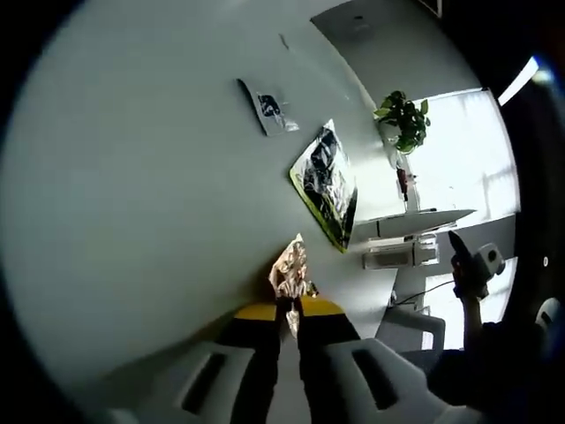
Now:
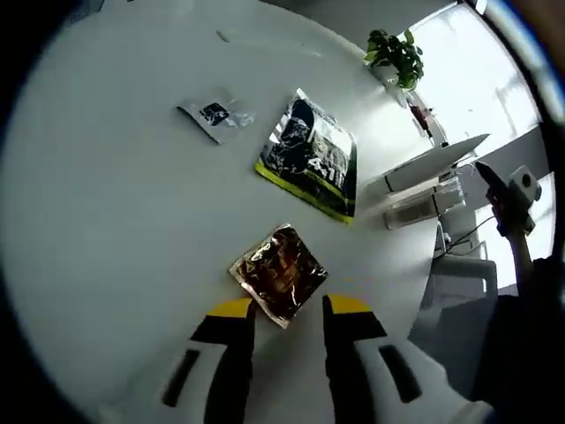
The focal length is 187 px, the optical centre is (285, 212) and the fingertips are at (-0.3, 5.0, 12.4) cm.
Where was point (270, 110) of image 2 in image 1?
[308, 128]
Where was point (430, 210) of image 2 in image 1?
[408, 260]
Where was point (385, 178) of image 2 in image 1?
[376, 223]
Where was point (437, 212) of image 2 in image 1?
[413, 263]
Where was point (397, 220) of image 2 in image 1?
[375, 262]
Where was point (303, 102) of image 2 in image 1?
[331, 132]
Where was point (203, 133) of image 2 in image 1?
[256, 118]
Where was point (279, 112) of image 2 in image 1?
[314, 133]
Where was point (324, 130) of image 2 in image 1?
[340, 164]
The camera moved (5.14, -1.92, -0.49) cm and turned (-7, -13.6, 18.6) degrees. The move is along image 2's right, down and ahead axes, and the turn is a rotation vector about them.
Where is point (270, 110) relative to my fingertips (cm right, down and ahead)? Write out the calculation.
In image 1: (308, 128)
Lens distortion: significant, but it mostly cancels in the depth
With the camera's turn undone = (308, 128) rotated by (7, 13.6, -18.6) degrees = (322, 84)
Parallax in x = 322 - 270 = 52 px
Pixels from centre = 322 - 285 = 37 px
Depth = (focal length · move right - pixels from centre · move ahead) / parallax = (187 · 5.14 - 37 · (-0.49)) / 52 = (961.18 - (-18.13)) / 52 = 979.31 / 52 = 18.8 cm
Right of the camera ≈ -1.7 cm
Down from the camera ≈ -11.4 cm
Offset = (right, down, depth) - fingertips = (-1.7, -11.4, 18.8) - (-0.3, 5.0, 12.4) = (-1.4, -16.4, 6.4) cm
Between the fingers? no
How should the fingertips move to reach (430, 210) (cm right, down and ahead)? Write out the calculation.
In image 1: (408, 260)
Lens distortion: significant, but it mostly cancels in the depth
With the camera's turn undone = (408, 260) rotated by (7, 13.6, -18.6) degrees = (490, 186)
Parallax in x = 490 - 430 = 60 px
Pixels from centre = 490 - 285 = 205 px
Depth = (focal length · move right - pixels from centre · move ahead) / parallax = (187 · 5.14 - 205 · (-0.49)) / 60 = (961.18 - (-100.45)) / 60 = 1061.63 / 60 = 17.7 cm
Right of the camera ≈ 17.6 cm
Down from the camera ≈ -0.2 cm
Offset = (right, down, depth) - fingertips = (17.6, -0.2, 17.7) - (-0.3, 5.0, 12.4) = (17.9, -5.2, 5.3) cm
Between the fingers? no
